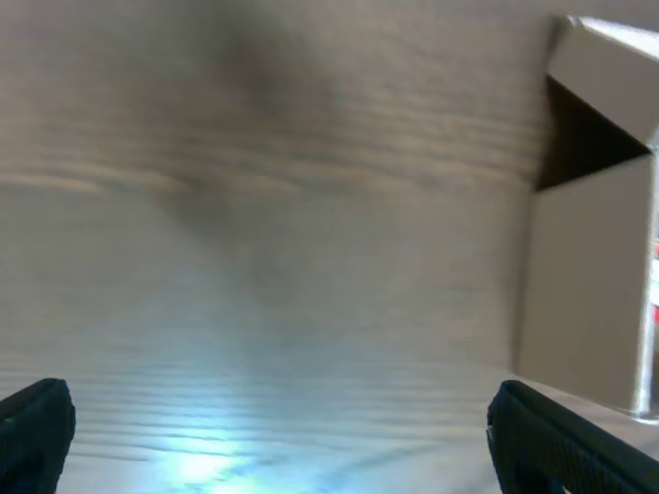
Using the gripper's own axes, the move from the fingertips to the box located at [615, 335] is 18.0 centimeters to the right, 7.2 centimeters down and 11.9 centimeters forward.
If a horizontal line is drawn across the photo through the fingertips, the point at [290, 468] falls below it.
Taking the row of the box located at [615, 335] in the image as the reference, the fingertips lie below it.
